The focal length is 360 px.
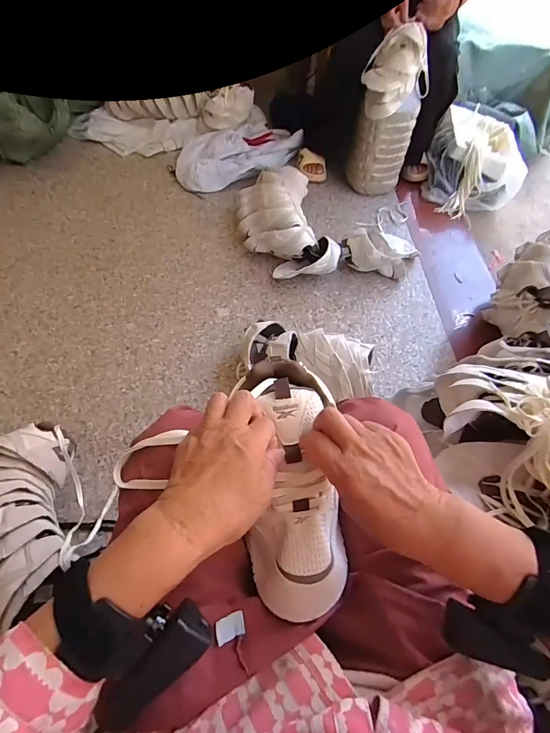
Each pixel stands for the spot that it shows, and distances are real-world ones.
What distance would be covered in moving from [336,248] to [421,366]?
1.352 ft

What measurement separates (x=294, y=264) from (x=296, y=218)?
13.4 centimetres

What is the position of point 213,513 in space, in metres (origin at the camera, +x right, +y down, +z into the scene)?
(-0.042, 0.102, 0.251)

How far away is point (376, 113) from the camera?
3.638 ft

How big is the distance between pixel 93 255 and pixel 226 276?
0.420 meters

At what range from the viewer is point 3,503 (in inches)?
24.15

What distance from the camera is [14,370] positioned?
89.5 cm

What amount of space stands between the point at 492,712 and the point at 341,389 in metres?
0.547

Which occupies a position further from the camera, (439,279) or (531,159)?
(531,159)

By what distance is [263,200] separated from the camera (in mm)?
1123

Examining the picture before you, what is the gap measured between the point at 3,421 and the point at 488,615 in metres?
0.959

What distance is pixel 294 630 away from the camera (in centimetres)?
31.4

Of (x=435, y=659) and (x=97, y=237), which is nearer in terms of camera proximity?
(x=435, y=659)

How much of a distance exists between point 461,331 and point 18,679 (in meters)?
1.190

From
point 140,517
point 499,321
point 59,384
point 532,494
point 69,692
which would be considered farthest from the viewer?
point 499,321

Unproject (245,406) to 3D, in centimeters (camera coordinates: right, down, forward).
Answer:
(-2.6, 3.6, 32.0)

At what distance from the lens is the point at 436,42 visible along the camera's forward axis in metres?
1.059

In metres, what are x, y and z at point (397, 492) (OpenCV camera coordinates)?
(0.094, 0.096, 0.278)

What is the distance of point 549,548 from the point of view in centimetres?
26.5

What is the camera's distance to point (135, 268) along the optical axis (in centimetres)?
110.1

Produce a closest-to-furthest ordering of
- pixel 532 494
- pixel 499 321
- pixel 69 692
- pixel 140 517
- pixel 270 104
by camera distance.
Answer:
1. pixel 69 692
2. pixel 140 517
3. pixel 532 494
4. pixel 499 321
5. pixel 270 104

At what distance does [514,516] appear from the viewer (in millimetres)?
575

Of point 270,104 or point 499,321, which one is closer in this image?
point 499,321
